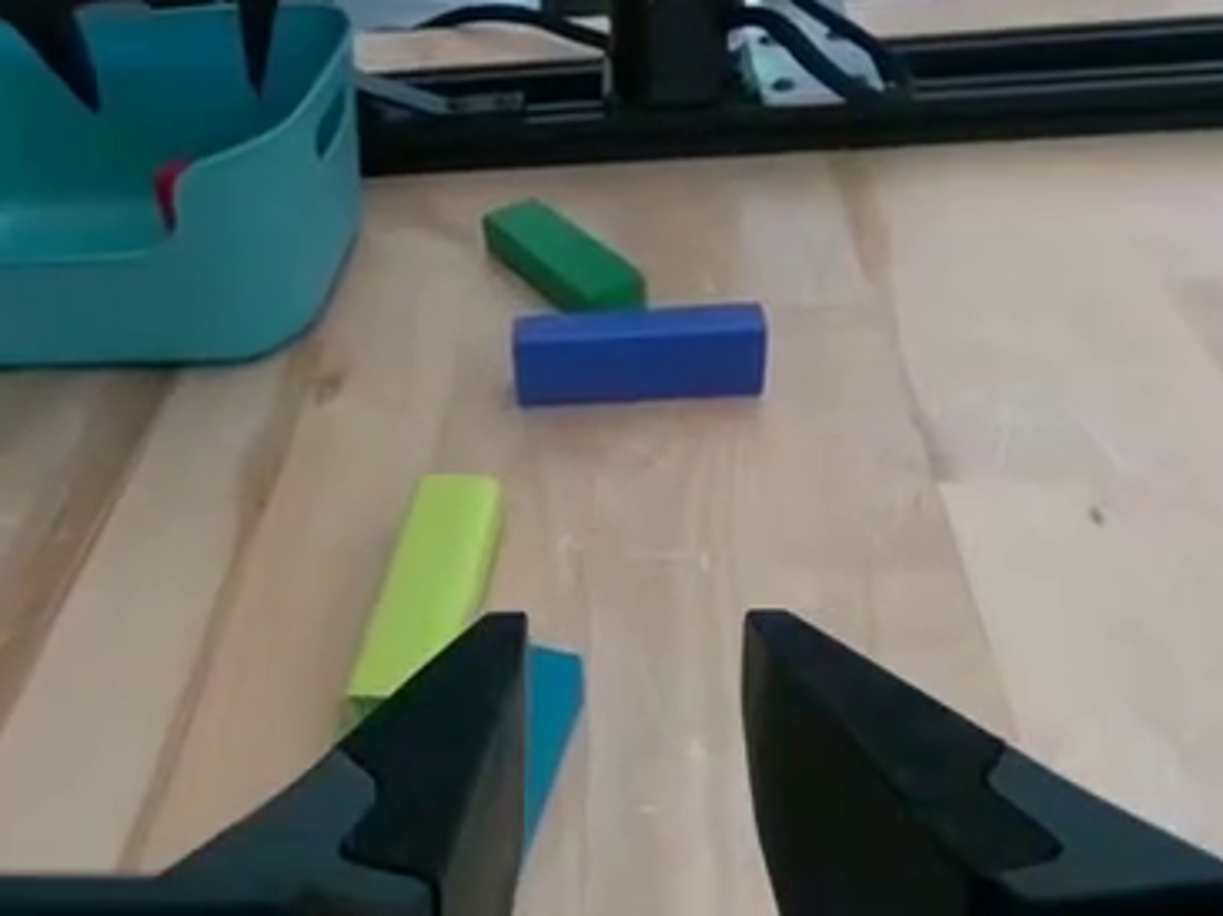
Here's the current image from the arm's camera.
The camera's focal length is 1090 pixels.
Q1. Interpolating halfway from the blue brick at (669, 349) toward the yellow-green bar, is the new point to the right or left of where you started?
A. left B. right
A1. A

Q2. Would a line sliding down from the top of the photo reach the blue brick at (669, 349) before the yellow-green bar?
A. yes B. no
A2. A

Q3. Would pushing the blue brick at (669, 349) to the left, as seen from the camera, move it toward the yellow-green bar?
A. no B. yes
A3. B

